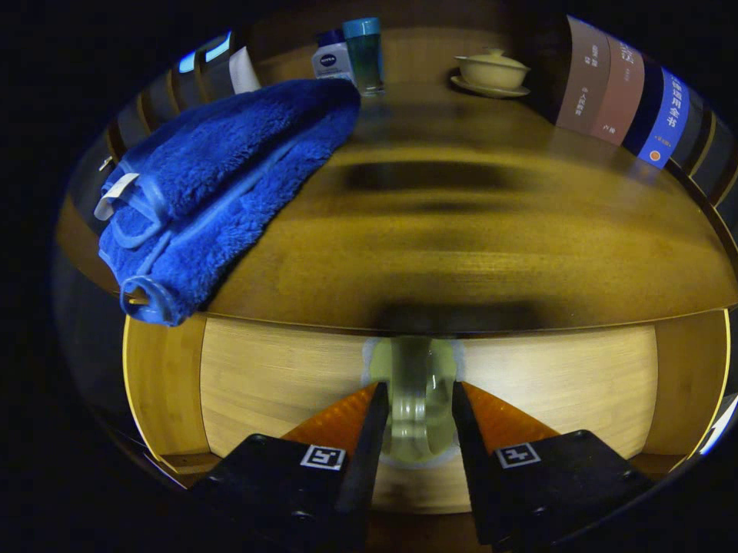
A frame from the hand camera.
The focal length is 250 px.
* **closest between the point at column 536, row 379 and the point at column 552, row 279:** point at column 552, row 279
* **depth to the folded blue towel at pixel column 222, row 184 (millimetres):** 89
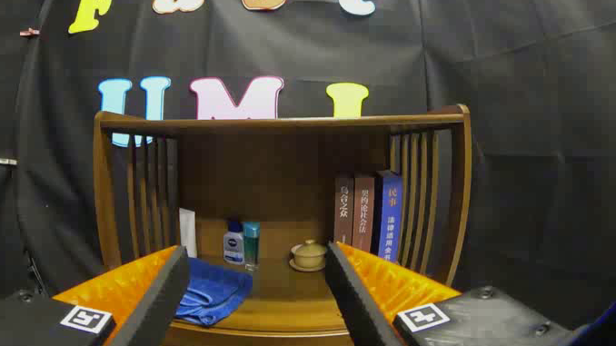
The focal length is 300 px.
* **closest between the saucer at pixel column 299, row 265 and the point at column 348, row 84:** saucer at pixel column 299, row 265
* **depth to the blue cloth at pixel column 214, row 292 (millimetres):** 486
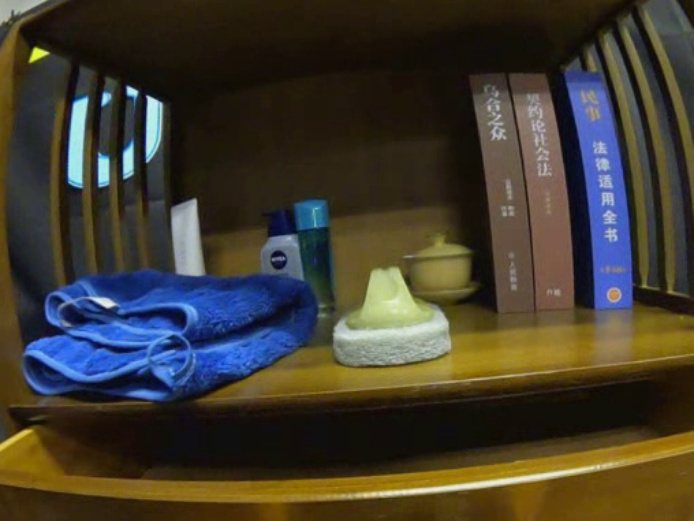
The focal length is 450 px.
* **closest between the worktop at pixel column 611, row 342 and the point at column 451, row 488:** point at column 451, row 488
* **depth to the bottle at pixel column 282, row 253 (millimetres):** 522
